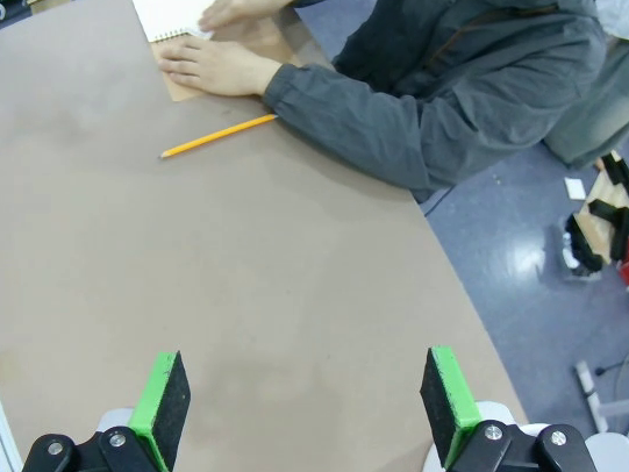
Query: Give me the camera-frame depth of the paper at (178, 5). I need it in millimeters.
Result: around 629 mm
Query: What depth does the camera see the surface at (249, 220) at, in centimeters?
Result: around 51.3 cm
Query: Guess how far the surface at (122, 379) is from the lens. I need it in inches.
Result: around 16.3 in
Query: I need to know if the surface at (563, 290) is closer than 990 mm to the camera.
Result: no
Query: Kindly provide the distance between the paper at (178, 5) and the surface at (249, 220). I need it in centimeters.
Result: around 42.7 cm
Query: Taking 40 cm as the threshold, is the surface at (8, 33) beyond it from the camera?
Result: yes
